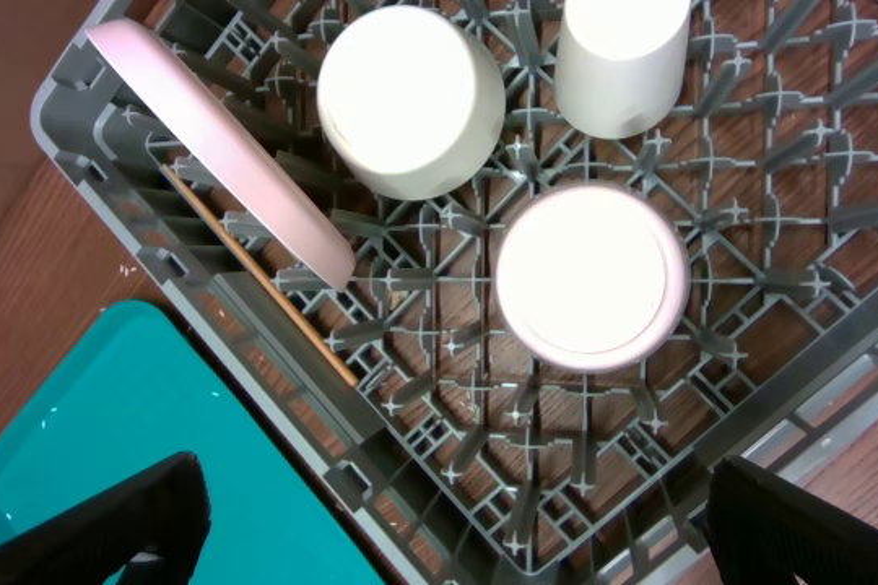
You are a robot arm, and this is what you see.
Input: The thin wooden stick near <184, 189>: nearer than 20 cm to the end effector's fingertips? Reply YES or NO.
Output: NO
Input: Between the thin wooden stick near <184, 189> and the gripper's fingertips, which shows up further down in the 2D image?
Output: the gripper's fingertips
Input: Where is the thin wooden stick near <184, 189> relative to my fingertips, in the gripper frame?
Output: left by 22.3 cm, down by 3.1 cm, forward by 34.9 cm
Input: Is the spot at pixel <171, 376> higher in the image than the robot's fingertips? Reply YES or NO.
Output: YES
